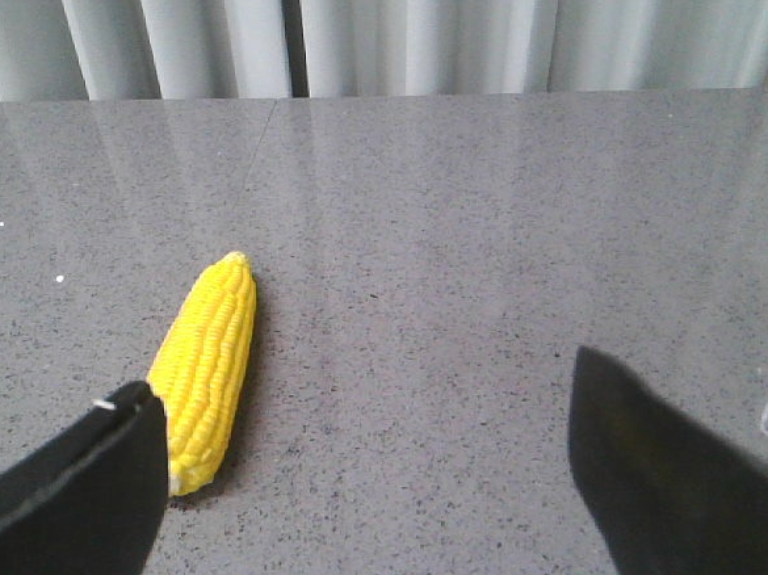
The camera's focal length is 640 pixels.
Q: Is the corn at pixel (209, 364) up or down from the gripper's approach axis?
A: down
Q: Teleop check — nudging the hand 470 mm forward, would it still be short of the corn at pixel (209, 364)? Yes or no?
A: no
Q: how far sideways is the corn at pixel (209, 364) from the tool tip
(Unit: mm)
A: 83 to the left
